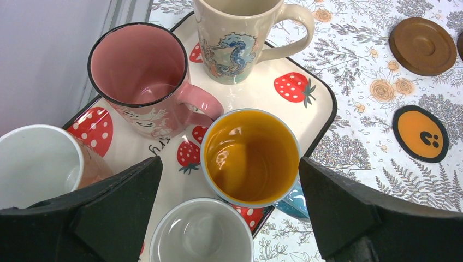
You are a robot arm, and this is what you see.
Say whether the arm needs to shift left or right to align with the floral cloth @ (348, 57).
=> Right.
How far left/right must the TCP travel to sit in line with the pink mug @ (138, 73), in cm? Round it. Say it as you would aloud.
=> Eleven centimetres left.
how far is the orange coaster @ (420, 132) off the gripper centerline, left or right, in cm? Round it. Say it as you would aloud.
=> Twenty-eight centimetres right.
distance gripper fingertips→the cream seahorse mug @ (235, 22), in cm? Round it. Say it as you would aloud.
=> Thirteen centimetres.
How far is it, along the gripper's heading, from the fingertips to the orange coaster @ (420, 132), in cm? Round it. Say it as you would aloud.
=> Fourteen centimetres.
